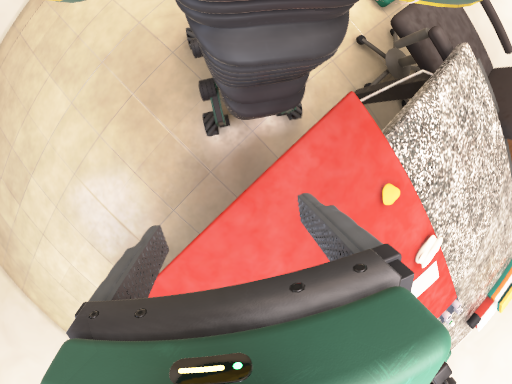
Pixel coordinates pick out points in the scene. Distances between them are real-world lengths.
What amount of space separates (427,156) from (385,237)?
226 millimetres

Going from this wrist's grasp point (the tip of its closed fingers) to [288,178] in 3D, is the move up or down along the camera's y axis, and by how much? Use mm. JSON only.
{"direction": "up", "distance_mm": 50}

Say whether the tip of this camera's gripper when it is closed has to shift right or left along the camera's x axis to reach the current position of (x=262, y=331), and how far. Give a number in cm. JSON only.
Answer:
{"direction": "right", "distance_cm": 2.2}

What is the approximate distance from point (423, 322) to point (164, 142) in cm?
124.2

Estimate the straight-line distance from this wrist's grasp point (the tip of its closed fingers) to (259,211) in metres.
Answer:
0.26

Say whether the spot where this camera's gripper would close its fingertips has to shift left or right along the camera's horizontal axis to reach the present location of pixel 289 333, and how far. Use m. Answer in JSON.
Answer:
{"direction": "right", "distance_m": 0.028}

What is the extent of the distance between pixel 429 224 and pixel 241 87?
600mm

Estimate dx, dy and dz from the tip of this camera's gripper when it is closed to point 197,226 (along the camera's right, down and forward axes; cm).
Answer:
(-30.4, 16.6, 108.6)

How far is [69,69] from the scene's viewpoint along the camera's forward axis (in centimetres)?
94.4

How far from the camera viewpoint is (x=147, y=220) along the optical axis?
1230 mm

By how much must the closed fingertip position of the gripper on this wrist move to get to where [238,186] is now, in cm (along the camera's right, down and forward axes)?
(-7.2, -5.4, 105.2)

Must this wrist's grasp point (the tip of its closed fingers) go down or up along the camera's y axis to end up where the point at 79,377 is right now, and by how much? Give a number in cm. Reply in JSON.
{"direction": "down", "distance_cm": 2.2}

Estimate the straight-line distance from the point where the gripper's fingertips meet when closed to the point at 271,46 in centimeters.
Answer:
32.0

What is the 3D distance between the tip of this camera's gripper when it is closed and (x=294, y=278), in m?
0.12

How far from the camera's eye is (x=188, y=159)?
46.11 inches

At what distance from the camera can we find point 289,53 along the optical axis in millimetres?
358

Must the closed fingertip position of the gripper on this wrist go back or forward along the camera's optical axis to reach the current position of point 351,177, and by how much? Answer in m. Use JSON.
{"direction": "forward", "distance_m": 0.257}

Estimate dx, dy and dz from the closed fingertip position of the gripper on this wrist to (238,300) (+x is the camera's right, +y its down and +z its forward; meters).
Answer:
(0.015, 0.007, -0.119)

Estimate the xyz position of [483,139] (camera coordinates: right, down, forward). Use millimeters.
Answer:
(707, -163, 474)

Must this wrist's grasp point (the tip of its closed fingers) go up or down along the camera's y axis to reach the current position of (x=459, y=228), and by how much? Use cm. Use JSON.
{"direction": "down", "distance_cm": 9.0}
